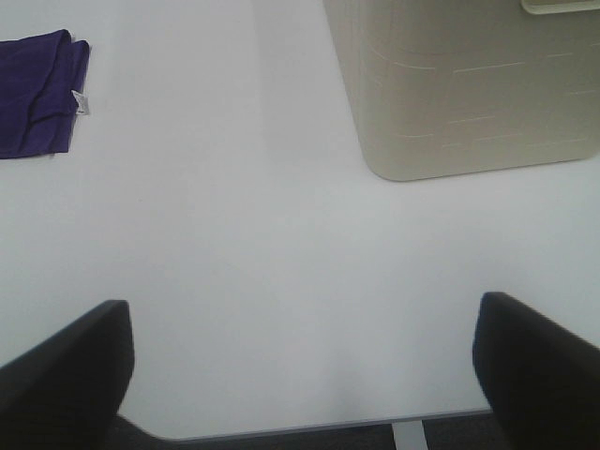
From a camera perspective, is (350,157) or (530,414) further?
(350,157)

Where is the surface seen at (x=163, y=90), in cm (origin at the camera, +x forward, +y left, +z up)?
(49.3, 14.3, 12.4)

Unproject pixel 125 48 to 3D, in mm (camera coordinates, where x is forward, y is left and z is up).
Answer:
(533, 197, 181)

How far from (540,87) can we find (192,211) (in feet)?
0.93

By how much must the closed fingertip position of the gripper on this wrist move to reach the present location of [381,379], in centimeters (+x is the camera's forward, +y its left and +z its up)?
(20.4, -5.5, -8.6)

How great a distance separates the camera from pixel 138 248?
1.277 feet

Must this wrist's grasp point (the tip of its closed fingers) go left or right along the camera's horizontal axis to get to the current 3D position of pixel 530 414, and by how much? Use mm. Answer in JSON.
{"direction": "right", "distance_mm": 47}

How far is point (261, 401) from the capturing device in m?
0.32

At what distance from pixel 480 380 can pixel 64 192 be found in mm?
403

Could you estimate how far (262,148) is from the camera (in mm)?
444

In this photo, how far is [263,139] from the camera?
450mm

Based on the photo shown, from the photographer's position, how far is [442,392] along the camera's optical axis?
319mm

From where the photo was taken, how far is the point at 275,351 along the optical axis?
1.109 feet

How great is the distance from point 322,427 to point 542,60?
27.5cm

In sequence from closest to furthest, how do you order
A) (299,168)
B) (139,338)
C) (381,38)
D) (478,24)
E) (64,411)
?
(64,411), (478,24), (381,38), (139,338), (299,168)

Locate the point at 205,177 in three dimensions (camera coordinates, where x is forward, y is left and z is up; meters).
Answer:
(0.427, 0.086, 0.028)

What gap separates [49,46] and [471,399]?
0.54 m

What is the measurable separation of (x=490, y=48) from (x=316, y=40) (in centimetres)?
27.8

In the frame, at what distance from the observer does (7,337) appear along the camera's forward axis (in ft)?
1.15

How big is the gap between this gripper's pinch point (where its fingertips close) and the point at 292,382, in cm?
22.3

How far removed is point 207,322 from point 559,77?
0.30m

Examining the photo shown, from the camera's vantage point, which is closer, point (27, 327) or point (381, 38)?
point (381, 38)

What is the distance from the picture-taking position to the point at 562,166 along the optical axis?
16.50 inches

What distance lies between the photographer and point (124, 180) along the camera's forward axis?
1.408 ft

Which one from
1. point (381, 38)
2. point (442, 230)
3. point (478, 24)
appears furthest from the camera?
point (442, 230)

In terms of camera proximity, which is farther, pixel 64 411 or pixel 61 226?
pixel 61 226

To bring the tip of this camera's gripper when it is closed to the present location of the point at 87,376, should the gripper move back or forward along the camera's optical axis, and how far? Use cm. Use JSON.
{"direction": "back", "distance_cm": 2.4}
